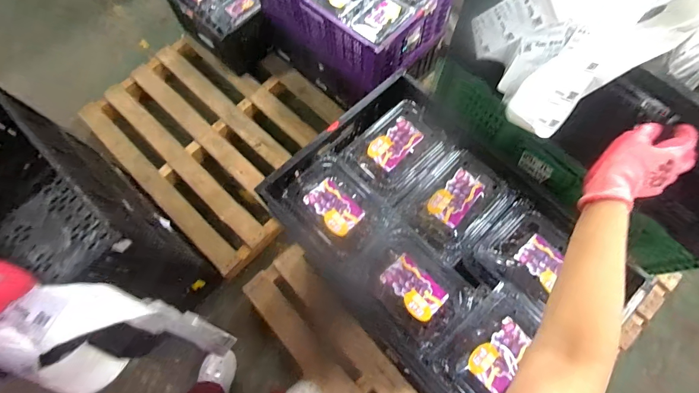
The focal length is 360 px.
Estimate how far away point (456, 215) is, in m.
0.670
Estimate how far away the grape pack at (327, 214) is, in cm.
69.8
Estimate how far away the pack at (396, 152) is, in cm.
73.5
